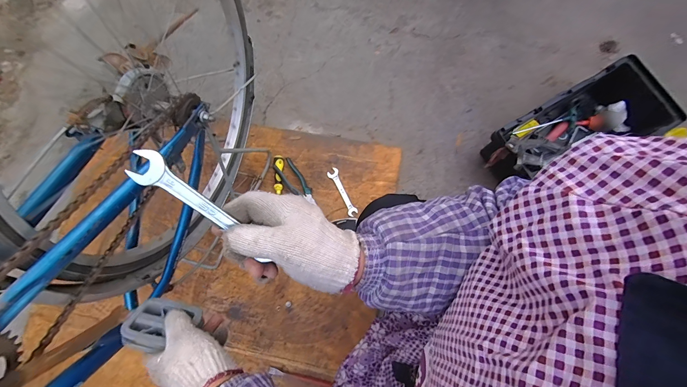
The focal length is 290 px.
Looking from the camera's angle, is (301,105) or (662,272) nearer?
(662,272)

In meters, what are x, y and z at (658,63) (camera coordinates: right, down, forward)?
(1.055, -0.435, 0.983)

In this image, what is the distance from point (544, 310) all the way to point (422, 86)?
890mm

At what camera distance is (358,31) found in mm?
1030

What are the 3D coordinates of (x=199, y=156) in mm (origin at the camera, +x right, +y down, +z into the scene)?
(-258, -65, 526)

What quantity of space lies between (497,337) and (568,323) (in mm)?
56

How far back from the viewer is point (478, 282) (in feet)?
0.841

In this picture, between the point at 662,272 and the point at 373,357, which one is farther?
the point at 373,357

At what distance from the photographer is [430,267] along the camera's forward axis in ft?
0.957

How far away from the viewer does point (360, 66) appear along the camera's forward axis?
0.992 meters

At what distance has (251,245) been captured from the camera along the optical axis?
263 mm

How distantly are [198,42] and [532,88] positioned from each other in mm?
1141

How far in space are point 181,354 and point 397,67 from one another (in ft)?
3.150

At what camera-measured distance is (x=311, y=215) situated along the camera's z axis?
0.913 ft

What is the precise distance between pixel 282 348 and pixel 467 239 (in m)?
0.698

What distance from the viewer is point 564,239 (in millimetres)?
182

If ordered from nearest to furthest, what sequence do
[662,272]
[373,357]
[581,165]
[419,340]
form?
[662,272] < [581,165] < [419,340] < [373,357]

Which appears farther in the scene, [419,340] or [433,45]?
[433,45]

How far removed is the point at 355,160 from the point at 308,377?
623 millimetres

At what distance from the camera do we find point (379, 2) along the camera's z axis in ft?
3.398

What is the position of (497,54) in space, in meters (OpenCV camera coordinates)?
(0.535, -0.483, 1.023)

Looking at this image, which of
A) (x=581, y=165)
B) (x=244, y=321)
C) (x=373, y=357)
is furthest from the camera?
(x=244, y=321)

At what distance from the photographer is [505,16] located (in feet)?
3.254
